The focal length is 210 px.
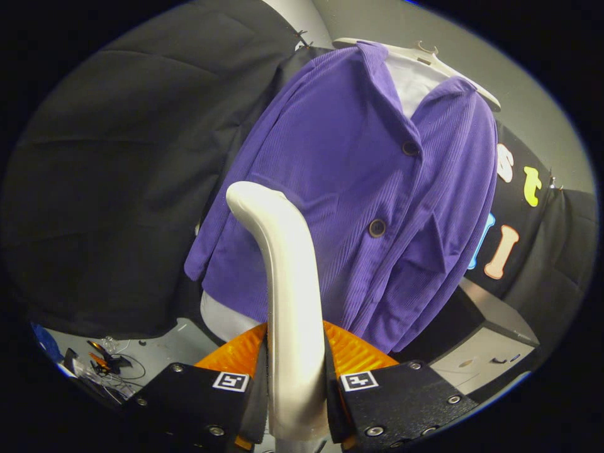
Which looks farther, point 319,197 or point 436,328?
point 436,328

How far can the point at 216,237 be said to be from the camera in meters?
0.298

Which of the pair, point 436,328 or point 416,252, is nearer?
point 416,252

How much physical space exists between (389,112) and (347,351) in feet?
0.917

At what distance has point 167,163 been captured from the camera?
582 mm

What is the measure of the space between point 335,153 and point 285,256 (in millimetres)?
185

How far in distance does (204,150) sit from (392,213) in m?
0.720

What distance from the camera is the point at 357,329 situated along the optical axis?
21.8 centimetres

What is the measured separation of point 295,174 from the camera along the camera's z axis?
0.257 meters

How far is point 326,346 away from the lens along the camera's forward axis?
0.097 meters

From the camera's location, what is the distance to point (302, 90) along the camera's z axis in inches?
9.54

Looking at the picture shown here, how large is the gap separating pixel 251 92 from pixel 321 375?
0.999m

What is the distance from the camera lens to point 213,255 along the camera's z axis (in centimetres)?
29.4

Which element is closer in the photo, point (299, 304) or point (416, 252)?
point (299, 304)

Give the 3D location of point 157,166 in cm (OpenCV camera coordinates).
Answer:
(-49.3, -24.5, 55.5)

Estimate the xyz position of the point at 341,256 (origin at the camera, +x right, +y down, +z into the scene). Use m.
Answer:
(0.045, 0.039, 0.231)

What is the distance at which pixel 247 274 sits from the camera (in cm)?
27.4
